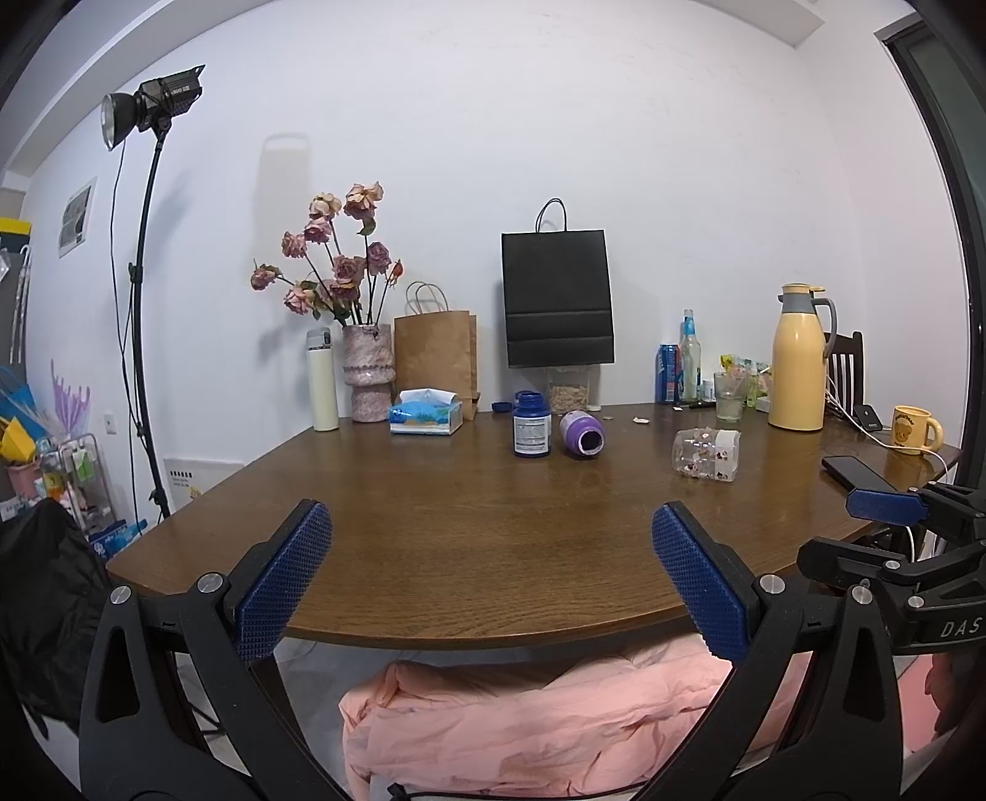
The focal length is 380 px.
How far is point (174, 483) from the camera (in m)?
1.014
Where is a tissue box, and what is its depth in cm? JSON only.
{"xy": [423, 410], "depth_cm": 76.3}
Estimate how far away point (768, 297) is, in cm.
99.2
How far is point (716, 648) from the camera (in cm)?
6.0
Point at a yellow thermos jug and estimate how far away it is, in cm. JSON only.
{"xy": [802, 352], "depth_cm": 58.2}
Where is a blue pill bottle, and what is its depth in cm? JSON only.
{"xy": [532, 415], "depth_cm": 58.9}
